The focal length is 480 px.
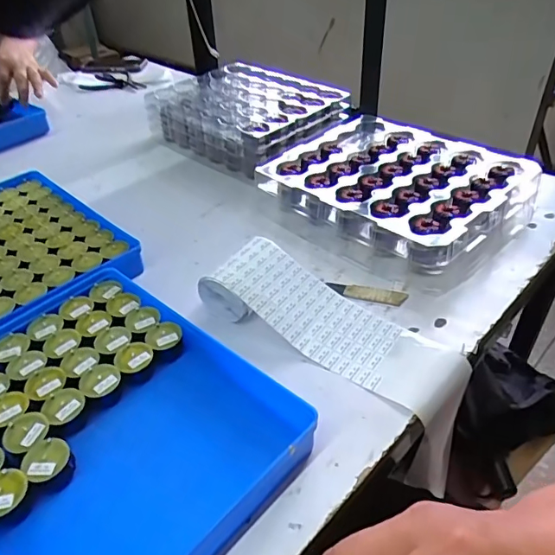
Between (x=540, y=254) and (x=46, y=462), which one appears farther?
(x=540, y=254)

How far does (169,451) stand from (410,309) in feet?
0.938

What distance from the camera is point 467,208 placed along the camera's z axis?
22.68 inches

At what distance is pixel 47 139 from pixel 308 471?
0.898 meters

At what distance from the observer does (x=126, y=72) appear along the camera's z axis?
4.024 ft

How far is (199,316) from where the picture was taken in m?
0.554

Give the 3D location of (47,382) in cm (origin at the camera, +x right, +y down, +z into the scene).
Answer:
(-20.9, 9.5, 43.6)

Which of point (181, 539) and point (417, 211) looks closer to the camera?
point (181, 539)

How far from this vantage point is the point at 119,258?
57.7cm

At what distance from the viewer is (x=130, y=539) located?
1.176 ft

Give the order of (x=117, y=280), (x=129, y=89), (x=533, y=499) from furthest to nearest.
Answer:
(x=129, y=89) > (x=117, y=280) > (x=533, y=499)

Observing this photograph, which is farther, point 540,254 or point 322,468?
point 540,254

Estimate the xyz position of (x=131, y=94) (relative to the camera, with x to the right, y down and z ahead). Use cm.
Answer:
(-34.7, -43.5, 114.5)

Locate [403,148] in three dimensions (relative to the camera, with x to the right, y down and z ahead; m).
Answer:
(0.186, -0.191, 0.709)

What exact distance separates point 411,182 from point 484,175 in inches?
4.03

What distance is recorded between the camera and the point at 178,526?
14.44 inches

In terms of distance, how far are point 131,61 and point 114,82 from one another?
0.602ft

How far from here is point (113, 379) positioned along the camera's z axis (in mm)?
436

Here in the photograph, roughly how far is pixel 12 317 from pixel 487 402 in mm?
637

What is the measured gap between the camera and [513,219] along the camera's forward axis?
0.631 metres

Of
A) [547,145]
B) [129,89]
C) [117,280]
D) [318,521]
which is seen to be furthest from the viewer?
[547,145]

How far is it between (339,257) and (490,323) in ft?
0.638

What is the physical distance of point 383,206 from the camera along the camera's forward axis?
0.586 metres
